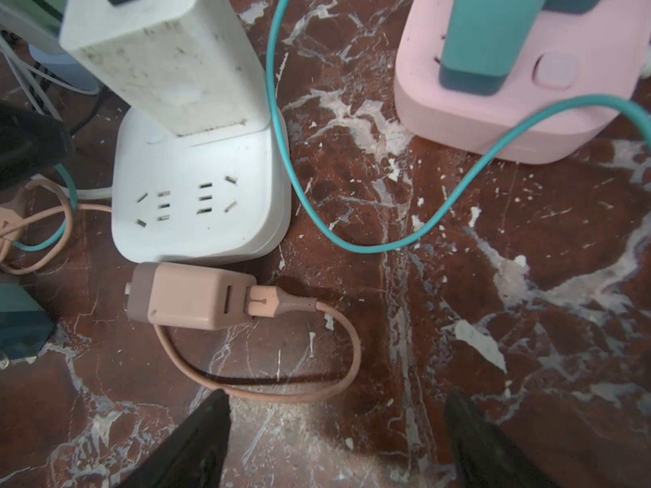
If the pink power strip at pixel (584, 53) stays put and the white power strip at pixel (201, 200) is nudged sideways toward it, is the white power strip at pixel (201, 200) nudged right or left?
right
Is the pink power strip at pixel (584, 53) closer to the left or right edge of the photo?
right
Suppose the lens faces north horizontally: is the white power strip at pixel (201, 200) more to the west or east of the image centre?
west
